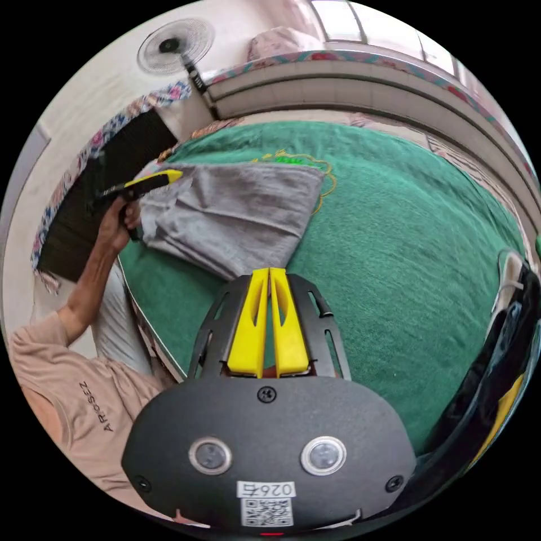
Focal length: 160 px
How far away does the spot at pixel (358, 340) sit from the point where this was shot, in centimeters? 22.5
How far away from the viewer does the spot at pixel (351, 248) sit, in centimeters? 27.8
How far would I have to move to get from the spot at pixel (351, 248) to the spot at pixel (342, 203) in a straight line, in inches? 4.6
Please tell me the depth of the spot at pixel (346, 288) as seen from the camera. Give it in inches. 10.2
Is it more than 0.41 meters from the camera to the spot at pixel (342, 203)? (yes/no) no
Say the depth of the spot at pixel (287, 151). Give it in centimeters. 45.5
